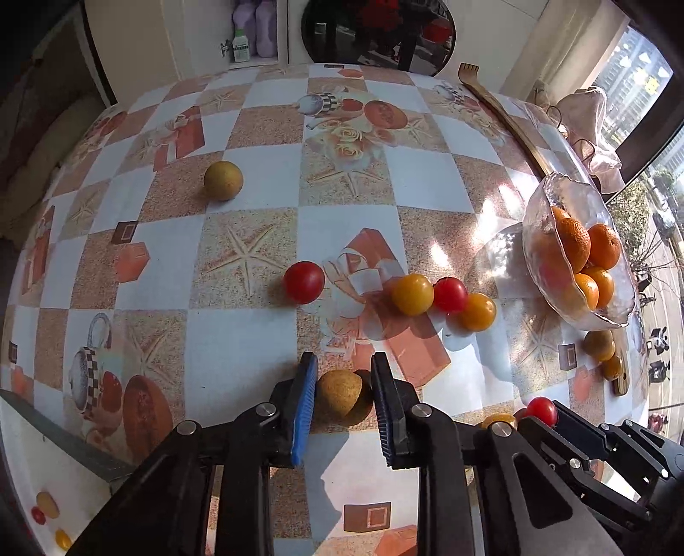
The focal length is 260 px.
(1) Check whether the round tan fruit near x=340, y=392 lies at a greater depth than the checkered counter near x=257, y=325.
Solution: No.
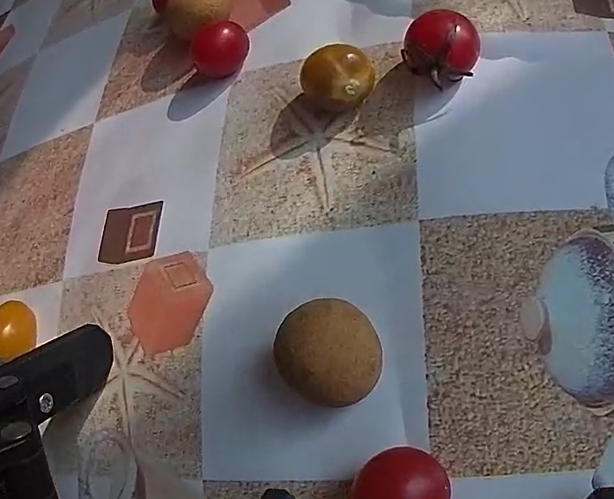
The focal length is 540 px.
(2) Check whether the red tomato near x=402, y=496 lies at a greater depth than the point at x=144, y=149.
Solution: No.
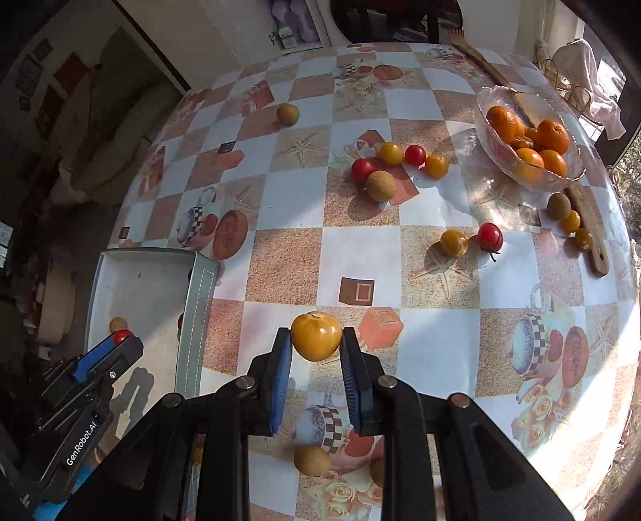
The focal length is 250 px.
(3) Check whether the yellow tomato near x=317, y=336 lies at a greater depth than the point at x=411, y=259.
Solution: No.
